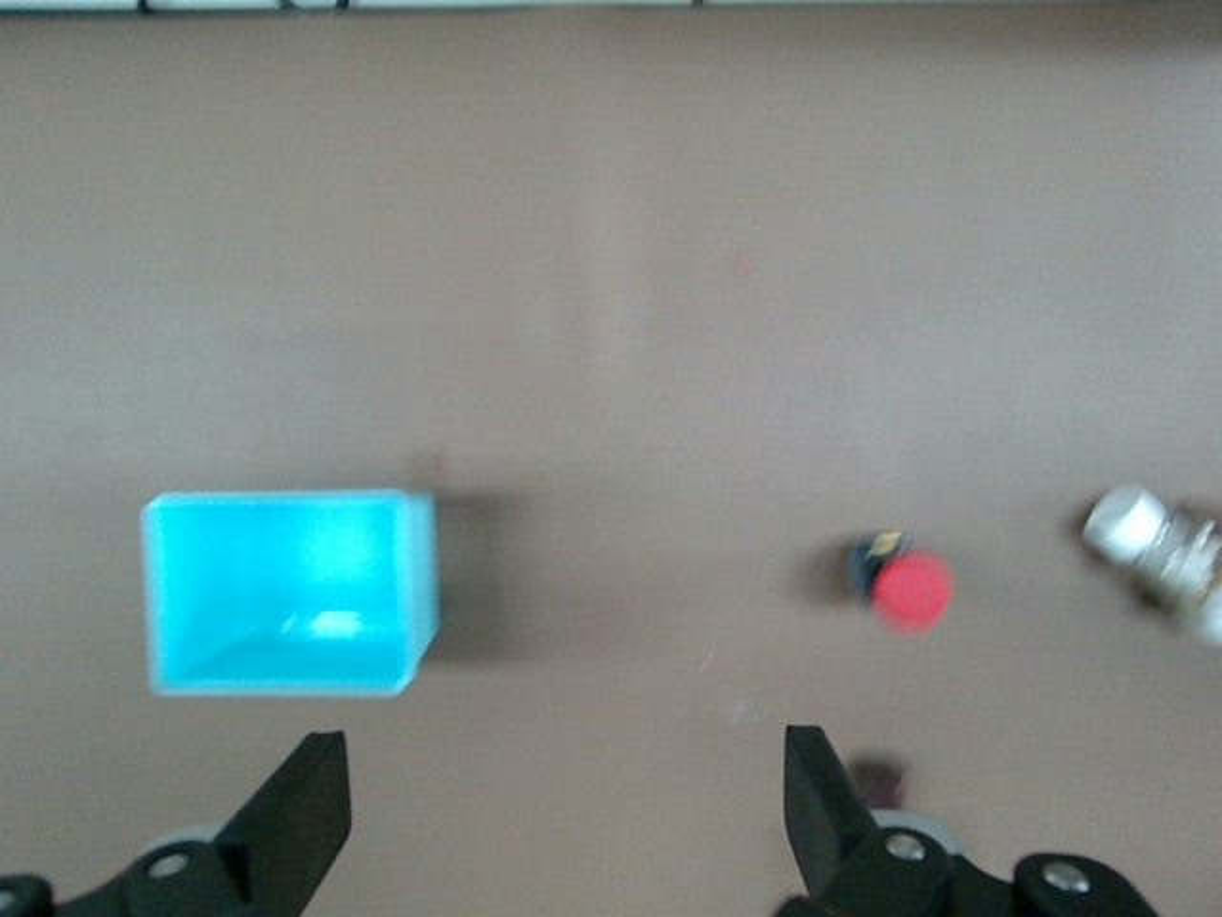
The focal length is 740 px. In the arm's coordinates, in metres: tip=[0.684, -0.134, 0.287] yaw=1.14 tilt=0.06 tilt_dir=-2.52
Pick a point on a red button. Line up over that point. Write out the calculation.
Red button: pixel (913, 587)
Spot straight below the gripper: (625, 536)
Gap right in the picture: about 0.155 m
Gap up in the picture: about -0.018 m
Picture right, in the arm's axes = (cos(yaw), sin(yaw)) = (cos(1.14), sin(1.14)) = (0.418, 0.909)
Picture up, in the arm's axes = (-sin(yaw), cos(yaw)) = (-0.909, 0.418)
Move = gap right * picture right + gap up * picture up = 0.155 * (0.418, 0.909) + (-0.018) * (-0.909, 0.418) = (0.081, 0.133) m
New position = tip + move = (0.684, -0.134) + (0.081, 0.133) = (0.765, -0.001) m
Length of the move = sqrt(0.081^2 + 0.133^2) = 0.156 m
Lined up to begin with (within 0.02 m)? 0.156 >= 0.02, so no
